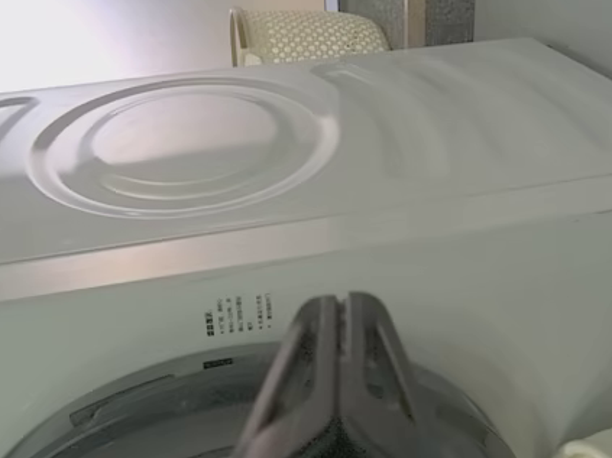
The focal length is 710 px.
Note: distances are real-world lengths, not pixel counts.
the spot at pixel (541, 317) / the spot at pixel (287, 210) distance: 218 mm
depth of the spot at pixel (570, 363): 580 mm
the spot at pixel (420, 94) → the spot at pixel (77, 431) length: 442 mm
